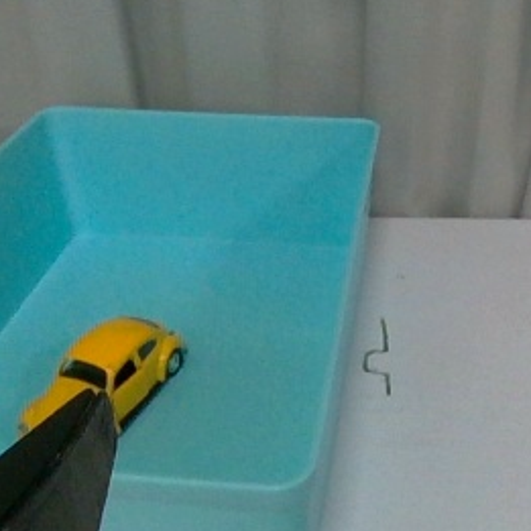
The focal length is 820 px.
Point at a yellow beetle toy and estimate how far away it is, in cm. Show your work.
Location: (108, 367)
Edge pixels: (67, 352), (130, 415)
Apparent span = √((130 − 67)² + (415 − 352)²) = 89 px
True span ≈ 4.7 cm
Distance from the camera = focal length × true span ÷ apparent span = 820 × 4.7 ÷ 89 = 43.3 cm
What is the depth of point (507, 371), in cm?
48.8
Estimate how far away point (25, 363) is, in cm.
48.2
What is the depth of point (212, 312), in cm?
52.7
